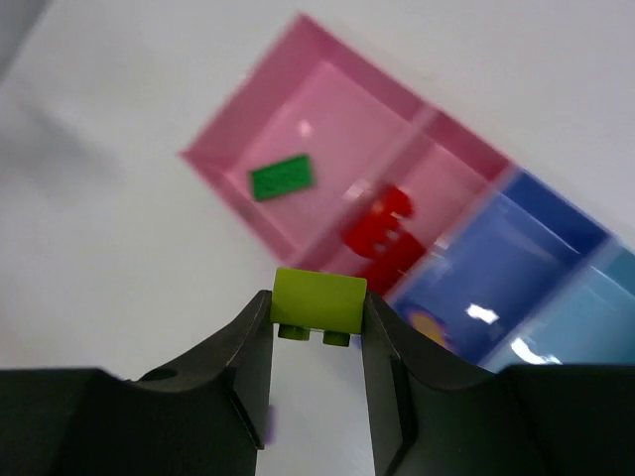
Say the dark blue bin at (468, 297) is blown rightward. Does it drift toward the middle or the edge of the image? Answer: the edge
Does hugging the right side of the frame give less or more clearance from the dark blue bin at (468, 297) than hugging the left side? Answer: less
